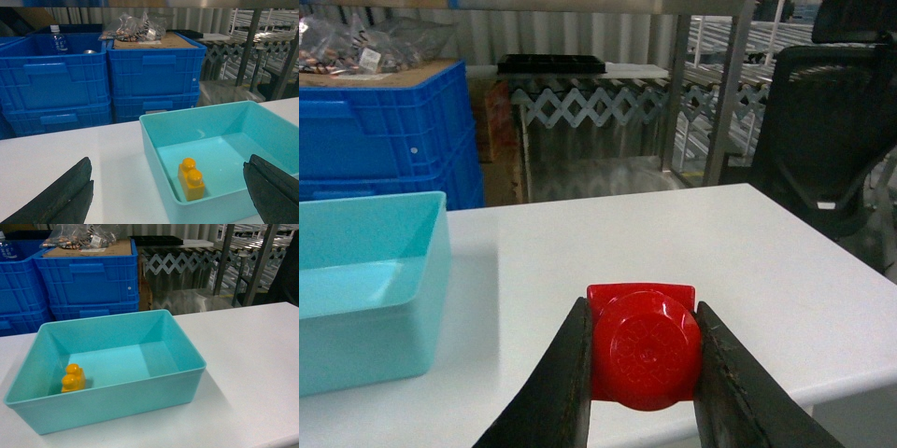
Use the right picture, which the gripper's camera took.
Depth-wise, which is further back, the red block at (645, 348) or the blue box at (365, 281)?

The blue box.

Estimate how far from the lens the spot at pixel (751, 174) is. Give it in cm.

Around 127.5 centimetres.

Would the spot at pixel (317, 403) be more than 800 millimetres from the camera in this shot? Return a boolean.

False

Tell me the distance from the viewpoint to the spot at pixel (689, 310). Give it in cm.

Around 9.5 centimetres.

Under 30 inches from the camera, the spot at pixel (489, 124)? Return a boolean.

False

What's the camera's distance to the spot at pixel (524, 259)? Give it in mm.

Around 564 millimetres.

